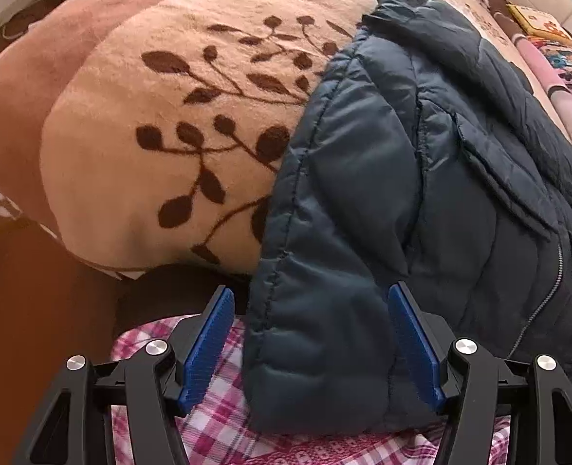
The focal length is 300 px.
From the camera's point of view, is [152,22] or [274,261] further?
[152,22]

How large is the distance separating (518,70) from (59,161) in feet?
2.343

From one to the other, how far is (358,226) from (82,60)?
0.219 metres

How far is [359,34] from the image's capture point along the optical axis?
226mm

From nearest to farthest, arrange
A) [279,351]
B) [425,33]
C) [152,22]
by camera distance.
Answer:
[279,351], [152,22], [425,33]

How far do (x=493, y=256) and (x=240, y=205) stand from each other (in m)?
0.165

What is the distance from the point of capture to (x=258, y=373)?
0.403ft

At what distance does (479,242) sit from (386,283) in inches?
2.96

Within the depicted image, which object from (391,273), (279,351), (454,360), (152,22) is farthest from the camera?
(152,22)

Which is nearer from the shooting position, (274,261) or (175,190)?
(274,261)

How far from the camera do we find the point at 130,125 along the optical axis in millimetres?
153

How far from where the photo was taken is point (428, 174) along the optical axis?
0.527ft

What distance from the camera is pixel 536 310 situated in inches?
6.71

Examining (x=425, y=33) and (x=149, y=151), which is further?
(x=425, y=33)

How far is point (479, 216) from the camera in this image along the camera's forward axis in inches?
6.35

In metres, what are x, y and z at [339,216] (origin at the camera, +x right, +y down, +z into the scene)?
(0.025, -0.007, 0.139)

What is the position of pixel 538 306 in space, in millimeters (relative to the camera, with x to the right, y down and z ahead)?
(202, 64, 171)

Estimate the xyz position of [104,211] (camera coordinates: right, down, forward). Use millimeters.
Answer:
(-117, -12, 166)

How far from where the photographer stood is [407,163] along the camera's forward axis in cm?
15.6

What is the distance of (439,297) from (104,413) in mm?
170

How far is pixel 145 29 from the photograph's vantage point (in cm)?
16.9

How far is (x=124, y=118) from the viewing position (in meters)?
0.153

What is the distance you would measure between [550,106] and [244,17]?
930mm
